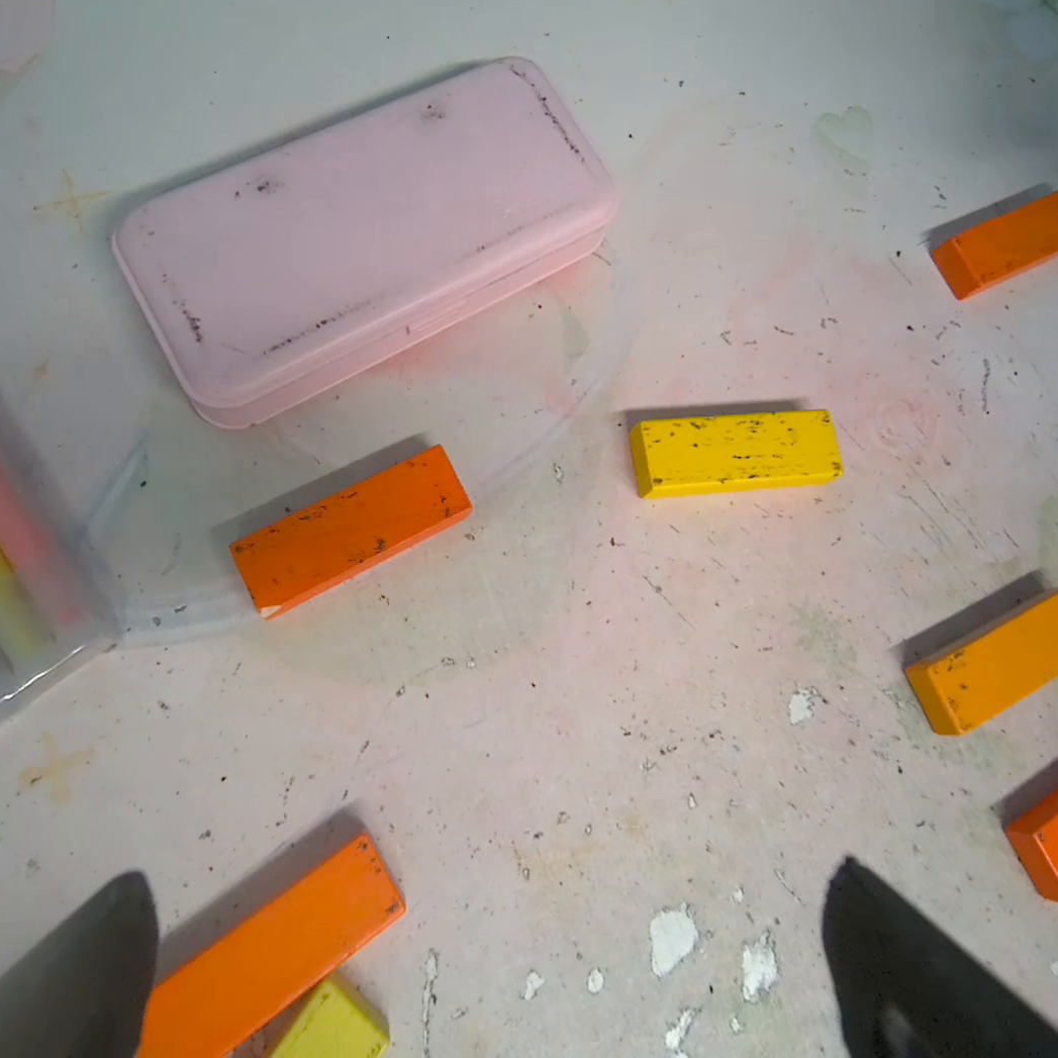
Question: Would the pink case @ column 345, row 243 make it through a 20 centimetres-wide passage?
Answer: Yes

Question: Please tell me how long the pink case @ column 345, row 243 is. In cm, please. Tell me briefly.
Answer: Best guess, 19.3 centimetres.

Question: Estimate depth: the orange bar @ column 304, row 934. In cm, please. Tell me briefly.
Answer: 22.6 centimetres, roughly.

